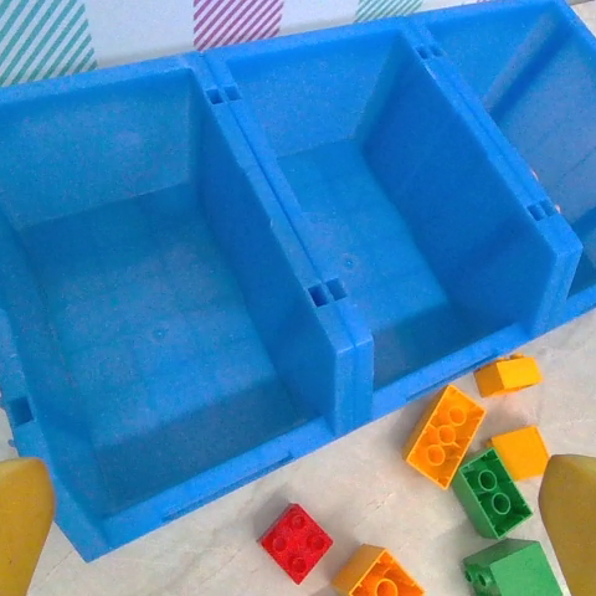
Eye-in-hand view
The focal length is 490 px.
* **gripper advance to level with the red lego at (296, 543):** 12.5 centimetres
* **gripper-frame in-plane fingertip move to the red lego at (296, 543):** 0.3 centimetres to the right, 18.0 centimetres down
